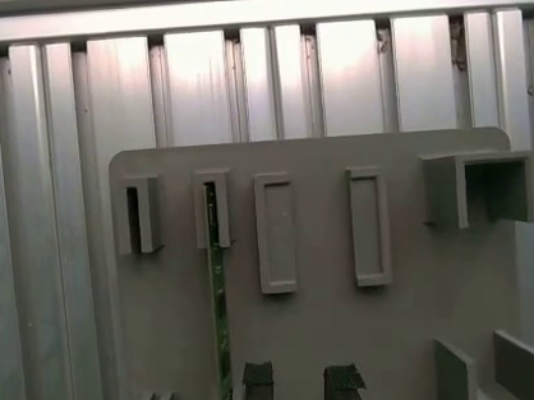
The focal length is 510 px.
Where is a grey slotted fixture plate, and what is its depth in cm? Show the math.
Location: (336, 299)
Edges: (125, 327), (517, 301)
Size in pixels = √((517 − 125)² + (327 − 301)²) = 393 px
Actual size ≈ 20.4 cm
Distance = focal length × actual size ÷ size in pixels = 510 × 20.4 ÷ 393 = 26.5 cm
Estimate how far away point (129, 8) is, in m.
0.261
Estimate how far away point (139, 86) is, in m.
0.262
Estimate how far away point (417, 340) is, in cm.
26.2
